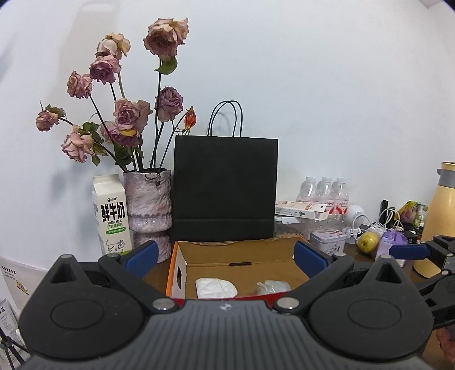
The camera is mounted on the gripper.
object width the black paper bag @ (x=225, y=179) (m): 0.251
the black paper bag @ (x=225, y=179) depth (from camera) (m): 0.510
